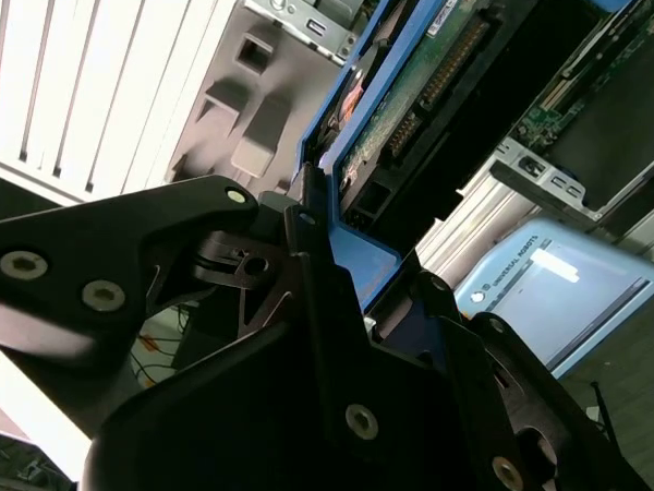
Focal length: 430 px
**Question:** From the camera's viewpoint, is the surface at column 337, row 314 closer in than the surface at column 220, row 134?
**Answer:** yes

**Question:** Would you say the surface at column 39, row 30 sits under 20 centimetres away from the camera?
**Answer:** no

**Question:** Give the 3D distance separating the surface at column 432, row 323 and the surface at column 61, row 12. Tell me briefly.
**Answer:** 48.7 centimetres or so.

